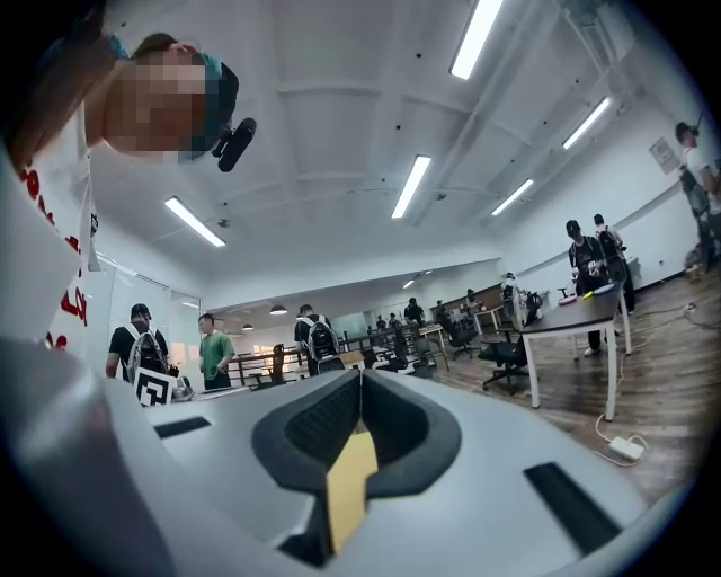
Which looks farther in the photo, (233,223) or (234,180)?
(233,223)

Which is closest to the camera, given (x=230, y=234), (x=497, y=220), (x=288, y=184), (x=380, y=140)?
(x=380, y=140)

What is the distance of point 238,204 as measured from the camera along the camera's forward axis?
258.1 cm

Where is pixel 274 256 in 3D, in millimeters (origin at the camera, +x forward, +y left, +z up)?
(3509, 1861, 656)

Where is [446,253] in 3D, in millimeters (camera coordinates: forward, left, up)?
(3974, -2225, 835)

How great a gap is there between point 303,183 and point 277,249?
5.251ft

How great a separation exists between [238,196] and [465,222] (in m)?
5.466

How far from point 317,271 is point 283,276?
73.1cm

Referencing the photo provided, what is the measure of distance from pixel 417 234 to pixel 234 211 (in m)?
4.077

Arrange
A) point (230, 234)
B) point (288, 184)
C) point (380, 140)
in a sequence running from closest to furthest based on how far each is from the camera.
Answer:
point (380, 140), point (288, 184), point (230, 234)

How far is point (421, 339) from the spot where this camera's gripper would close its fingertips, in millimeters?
3445

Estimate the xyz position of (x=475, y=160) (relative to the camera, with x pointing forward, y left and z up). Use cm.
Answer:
(232.8, -215.5, 230.5)

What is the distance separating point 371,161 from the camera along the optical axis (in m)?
2.440

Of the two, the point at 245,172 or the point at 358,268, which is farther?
the point at 358,268

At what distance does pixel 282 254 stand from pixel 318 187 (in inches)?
64.12

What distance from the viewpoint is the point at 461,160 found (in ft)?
7.077

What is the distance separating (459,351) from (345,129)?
15.384ft

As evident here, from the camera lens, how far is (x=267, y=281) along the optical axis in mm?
3357

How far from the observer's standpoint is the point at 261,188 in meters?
2.474

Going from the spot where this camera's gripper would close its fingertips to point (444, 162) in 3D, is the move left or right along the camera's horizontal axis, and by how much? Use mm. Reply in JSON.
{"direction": "right", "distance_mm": 1519}

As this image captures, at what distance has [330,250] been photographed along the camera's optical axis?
3.678 metres

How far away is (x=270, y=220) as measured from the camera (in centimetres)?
323.9

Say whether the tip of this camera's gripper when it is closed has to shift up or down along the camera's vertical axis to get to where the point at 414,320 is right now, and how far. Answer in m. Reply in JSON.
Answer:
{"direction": "down", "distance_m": 0.895}

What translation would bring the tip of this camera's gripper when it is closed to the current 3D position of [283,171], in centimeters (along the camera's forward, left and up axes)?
(219.1, 119.8, 188.5)

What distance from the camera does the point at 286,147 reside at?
1.935 meters

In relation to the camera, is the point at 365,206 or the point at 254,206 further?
the point at 365,206

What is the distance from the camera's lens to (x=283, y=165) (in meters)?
2.191
